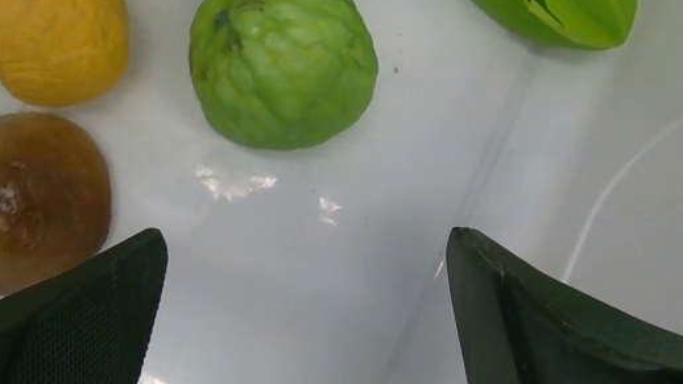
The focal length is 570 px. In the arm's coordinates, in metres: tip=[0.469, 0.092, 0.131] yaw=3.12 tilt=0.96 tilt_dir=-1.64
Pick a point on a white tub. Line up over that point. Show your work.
White tub: pixel (663, 162)
Going straight down, the gripper lands at: (296, 230)
Gap right in the picture ≈ 0.133 m
Gap up in the picture ≈ 0.026 m
Picture right, in the arm's axes = (cos(yaw), sin(yaw)) = (cos(3.12), sin(3.12)) = (-1.000, 0.022)
Picture up, in the arm's axes = (-sin(yaw), cos(yaw)) = (-0.022, -1.000)
Move = gap right × picture right + gap up × picture up = 0.133 × (-1.000, 0.022) + 0.026 × (-0.022, -1.000) = (-0.134, -0.023) m
New position = tip + move = (0.469, 0.092) + (-0.134, -0.023) = (0.335, 0.069) m
Distance to move = √((-0.134)² + (-0.023)²) = 0.136 m
Lined up already (within 0.02 m)? 0.136 ≥ 0.02, so no
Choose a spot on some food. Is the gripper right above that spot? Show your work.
Food: pixel (19, 181)
Going straight down, the gripper lands at: (296, 230)
Gap right in the picture ≈ -0.109 m
Gap up in the picture ≈ 0.021 m
Picture right, in the arm's axes = (cos(yaw), sin(yaw)) = (cos(3.12), sin(3.12)) = (-1.000, 0.022)
Picture up, in the arm's axes = (-sin(yaw), cos(yaw)) = (-0.022, -1.000)
Move = gap right × picture right + gap up × picture up = -0.109 × (-1.000, 0.022) + 0.021 × (-0.022, -1.000) = (0.109, -0.023) m
New position = tip + move = (0.469, 0.092) + (0.109, -0.023) = (0.578, 0.069) m
Distance to move = √(0.109² + (-0.023)²) = 0.111 m
Lined up (within 0.02 m)? 0.111 ≥ 0.02, so no
